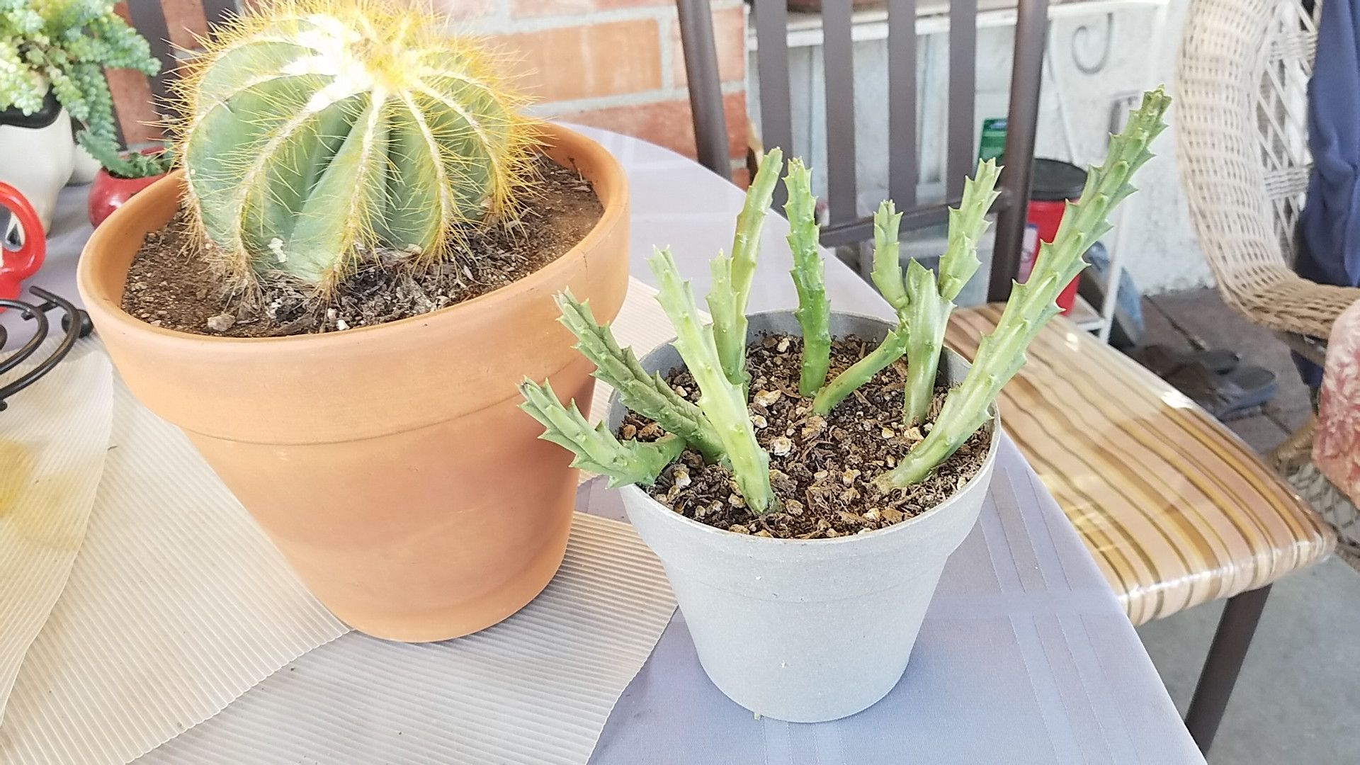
Input: How far into the scene is the chair cushion, counting from the camera? A rough figure will do. Answer in a sentence.
Output: The chair cushion is at a depth of 1019 mm.
Input: How far off is the terracotta pot at 388,425 from whoever took this picture? A rough figure will do. Answer in a sentence.
Output: The camera is separated from the terracotta pot at 388,425 by 441 mm.
Input: How wide does the gray plastic pot at 804,586 measure? A rough figure will do. Answer in a sentence.
Output: For the gray plastic pot at 804,586, the width is 162 mm.
Input: With the gripper opened to 320 mm, will the terracotta pot at 388,425 fit between the fingers? (yes/no)
Output: Yes
